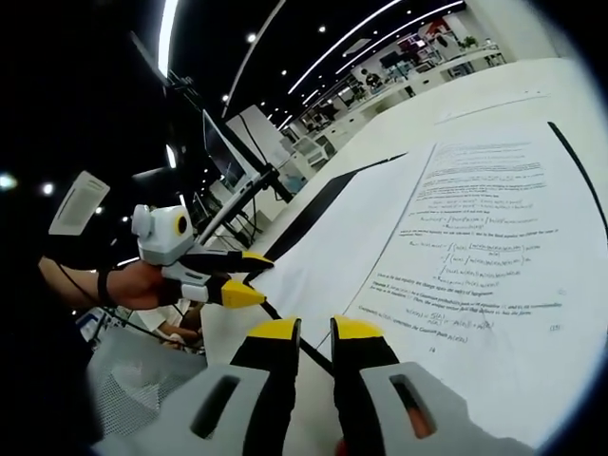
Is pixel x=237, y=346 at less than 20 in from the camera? Yes
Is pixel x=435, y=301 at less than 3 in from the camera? No
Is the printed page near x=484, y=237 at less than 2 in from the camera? No
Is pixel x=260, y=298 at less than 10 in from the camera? Yes
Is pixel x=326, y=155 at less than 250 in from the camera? Yes
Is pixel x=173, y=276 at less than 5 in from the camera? No
